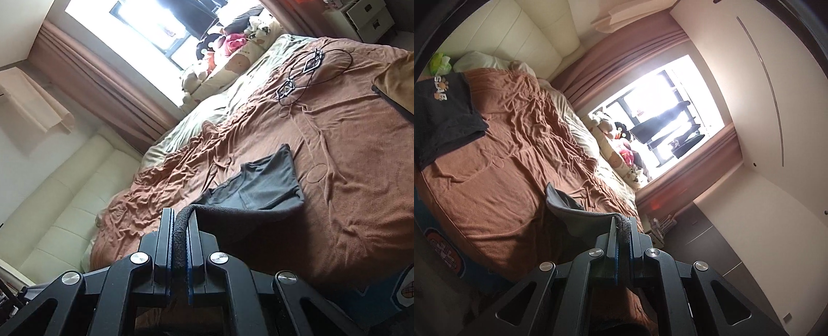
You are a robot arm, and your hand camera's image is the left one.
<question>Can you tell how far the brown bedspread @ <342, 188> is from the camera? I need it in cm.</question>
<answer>38.7 cm</answer>
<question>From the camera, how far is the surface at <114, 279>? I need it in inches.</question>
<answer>2.7 in</answer>
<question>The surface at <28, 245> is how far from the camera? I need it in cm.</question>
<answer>98.7 cm</answer>
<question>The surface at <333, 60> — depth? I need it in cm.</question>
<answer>65.0 cm</answer>
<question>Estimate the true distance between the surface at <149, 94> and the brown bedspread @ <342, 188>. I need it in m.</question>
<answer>1.909 m</answer>
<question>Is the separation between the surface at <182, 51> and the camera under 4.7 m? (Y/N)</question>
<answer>Y</answer>
